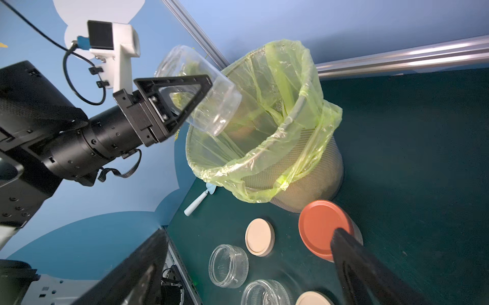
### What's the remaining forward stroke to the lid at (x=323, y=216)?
roughly 0.145 metres

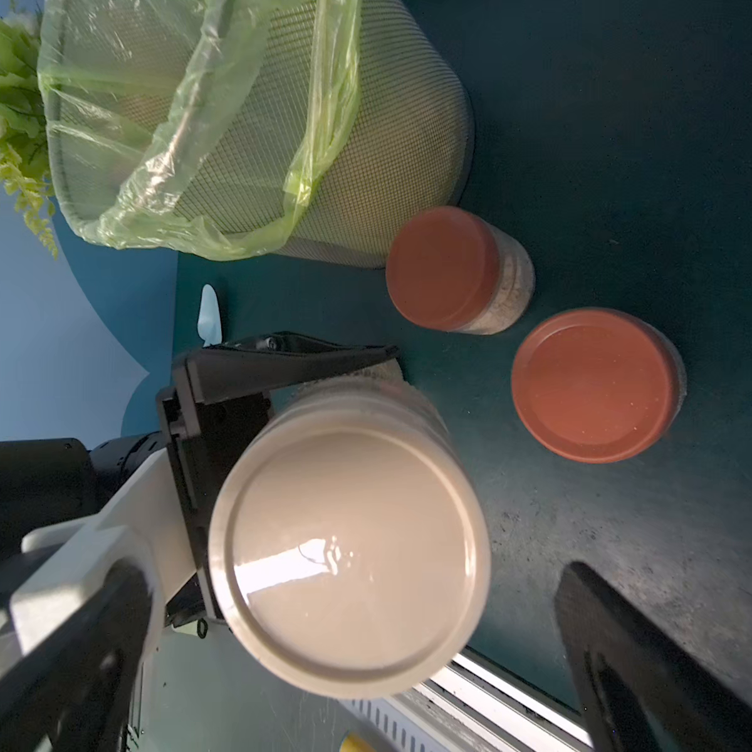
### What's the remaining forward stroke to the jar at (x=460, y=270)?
roughly 0.220 metres

